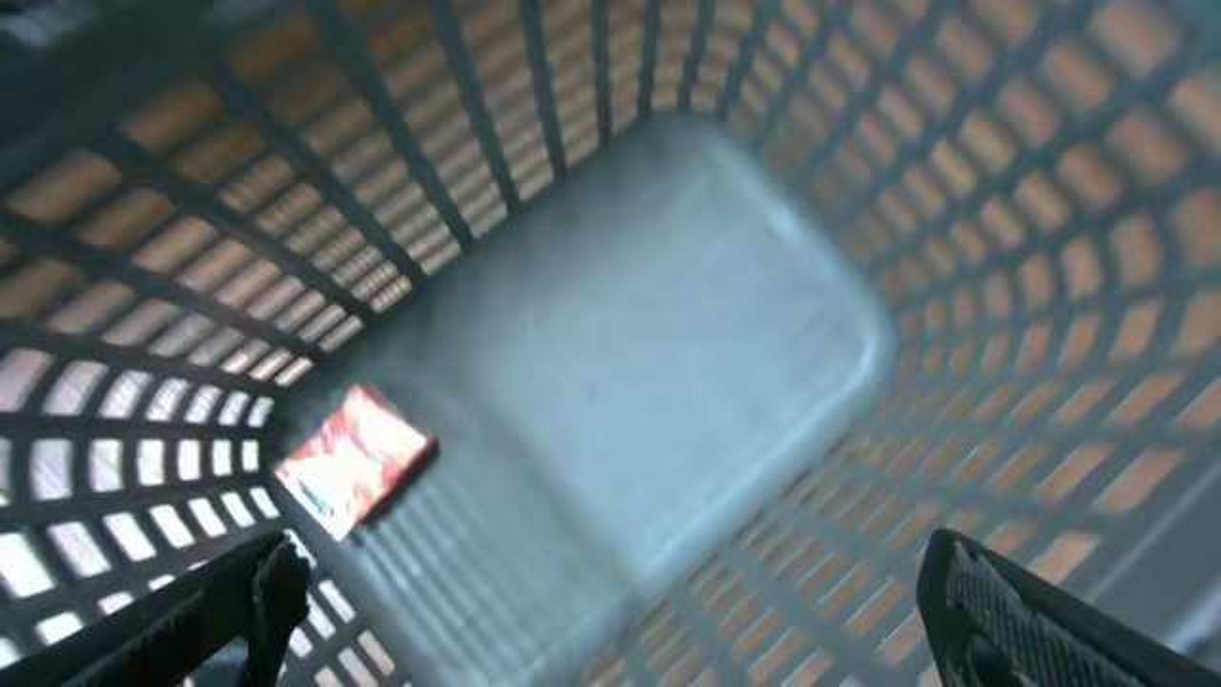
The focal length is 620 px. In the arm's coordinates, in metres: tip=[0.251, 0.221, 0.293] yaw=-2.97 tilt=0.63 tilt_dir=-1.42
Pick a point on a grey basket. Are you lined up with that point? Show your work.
Grey basket: pixel (630, 344)
Spot straight below the gripper: (600, 482)
Gap right in the picture ~ 0.016 m
Gap up in the picture ~ 0.083 m
Picture right, in the arm's axes = (cos(yaw), sin(yaw)) = (cos(-2.97), sin(-2.97)) = (-0.985, -0.171)
Picture up, in the arm's axes = (-sin(yaw), cos(yaw)) = (0.171, -0.985)
Move = gap right * picture right + gap up * picture up = 0.016 * (-0.985, -0.171) + 0.083 * (0.171, -0.985) = (-0.002, -0.084) m
Target = tip + move = (0.251, 0.221) + (-0.002, -0.084) = (0.249, 0.137) m
Distance to move = sqrt((-0.002)**2 + (-0.084)**2) = 0.084 m
Lined up (within 0.02 m)? 0.084 >= 0.02, so no
